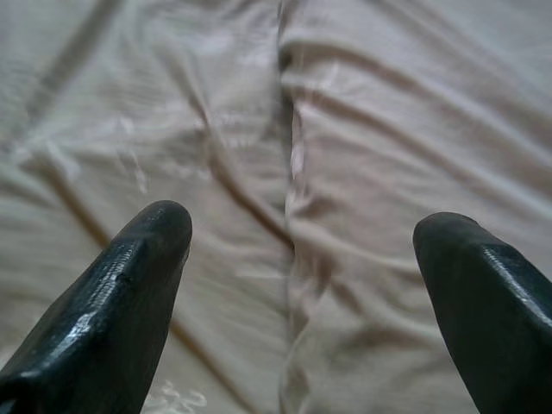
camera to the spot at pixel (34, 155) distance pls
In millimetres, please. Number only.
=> 301
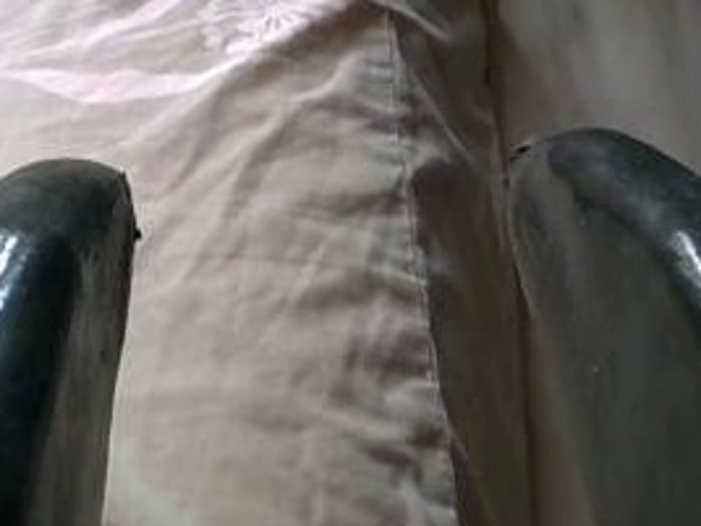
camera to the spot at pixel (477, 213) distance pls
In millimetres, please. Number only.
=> 405
